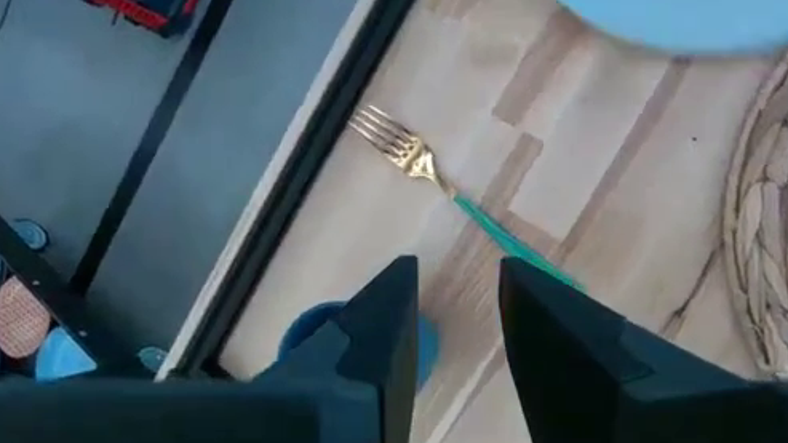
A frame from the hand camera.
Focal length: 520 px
For the next grasp on the fork at x=395, y=141, shift left or shift right?
left
What lateral offset do the fingertips have to make up to be aligned with the green handle at x=509, y=239, in centimetres?
right: 5.0
How far in the gripper's pointing direction does the fork at x=395, y=141 lie beyond the fingertips, in centimetres? Just the number.
27.8
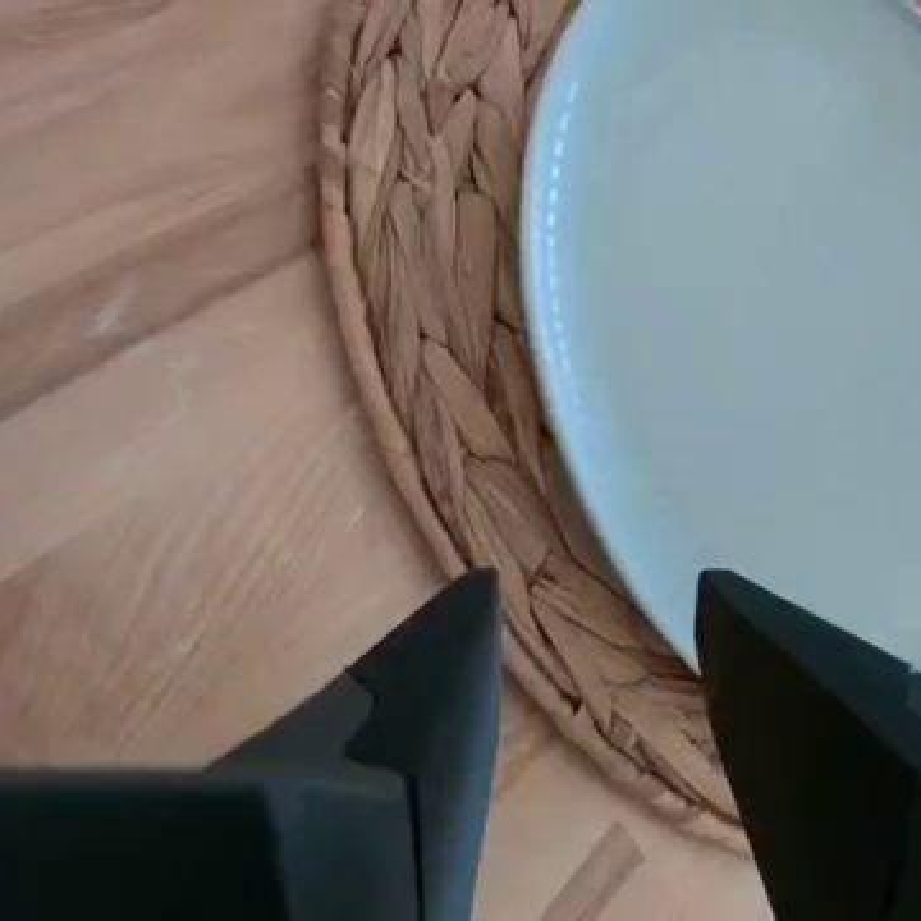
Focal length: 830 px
For the next grasp on the plate at x=812, y=333, shift left or shift right?
right
How far in the gripper's pointing direction does the plate at x=812, y=333 lie beyond the fingertips, in centimetres? Just the number.
16.9
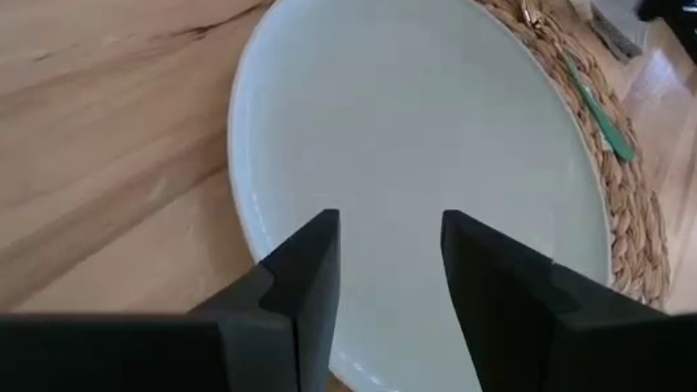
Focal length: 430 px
For the next grasp on the plate at x=400, y=119, shift left or shift right?
right
How far in the gripper's pointing direction does the green handle at x=618, y=142 lie beyond the fingertips, in centimetres? Just the number.
26.2
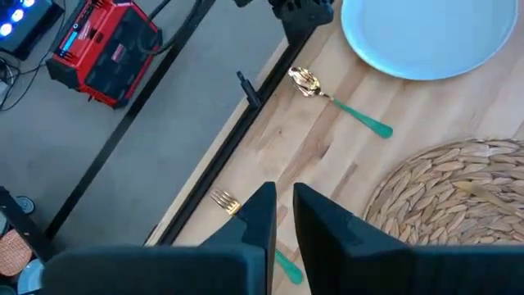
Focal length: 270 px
For the next grasp on the gold-bowled spoon at x=306, y=82, shift left or shift right?
right
How far in the gripper's pointing direction does the fork at x=221, y=197 lie beyond the fingertips, in centimetres? Just the number.
31.6
